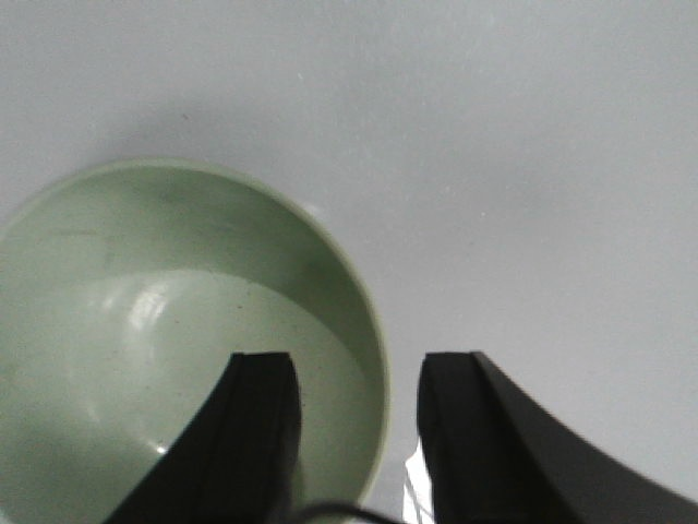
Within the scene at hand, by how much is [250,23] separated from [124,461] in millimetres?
168

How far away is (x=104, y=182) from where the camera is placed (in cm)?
16.0

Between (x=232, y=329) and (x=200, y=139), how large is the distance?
0.076 metres

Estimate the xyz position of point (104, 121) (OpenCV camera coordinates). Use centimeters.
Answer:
(-9.6, -5.1, 21.5)

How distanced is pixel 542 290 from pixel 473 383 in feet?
0.399

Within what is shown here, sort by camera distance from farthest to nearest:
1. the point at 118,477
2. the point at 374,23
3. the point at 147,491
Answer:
the point at 374,23
the point at 118,477
the point at 147,491

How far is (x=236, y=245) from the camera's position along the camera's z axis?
190 mm

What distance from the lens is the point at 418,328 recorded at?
0.212 m

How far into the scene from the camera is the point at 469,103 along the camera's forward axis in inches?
8.17

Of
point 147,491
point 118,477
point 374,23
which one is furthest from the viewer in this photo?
point 374,23

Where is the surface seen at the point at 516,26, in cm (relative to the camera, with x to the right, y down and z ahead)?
(6.5, -8.4, 20.5)

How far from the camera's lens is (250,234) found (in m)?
0.186

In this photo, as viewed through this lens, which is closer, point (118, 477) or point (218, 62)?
point (118, 477)

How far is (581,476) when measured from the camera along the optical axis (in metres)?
0.071

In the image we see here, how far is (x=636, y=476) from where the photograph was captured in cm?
7.2

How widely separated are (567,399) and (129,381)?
0.545 ft

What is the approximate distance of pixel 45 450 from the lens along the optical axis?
0.178 metres

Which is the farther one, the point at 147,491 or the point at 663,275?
the point at 663,275

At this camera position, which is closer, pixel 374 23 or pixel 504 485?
pixel 504 485

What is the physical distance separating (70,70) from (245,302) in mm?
117

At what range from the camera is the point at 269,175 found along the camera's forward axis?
0.212m

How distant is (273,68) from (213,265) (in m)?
0.080

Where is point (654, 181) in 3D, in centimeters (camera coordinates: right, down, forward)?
(11.7, -2.6, 20.5)
